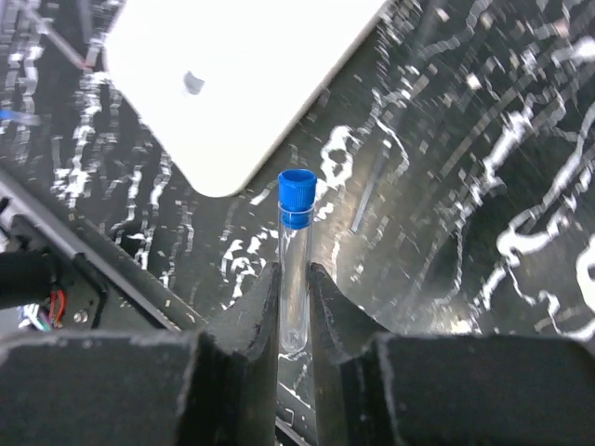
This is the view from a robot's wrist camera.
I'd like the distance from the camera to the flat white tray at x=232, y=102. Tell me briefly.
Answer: Estimated at 30.1 centimetres.
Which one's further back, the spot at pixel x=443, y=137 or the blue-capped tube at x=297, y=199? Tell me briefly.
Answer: The spot at pixel x=443, y=137 sits farther back.
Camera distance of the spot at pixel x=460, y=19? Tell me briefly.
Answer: It's roughly 22.3 centimetres from the lens.
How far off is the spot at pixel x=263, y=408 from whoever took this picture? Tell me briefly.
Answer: It's about 7.2 centimetres away.
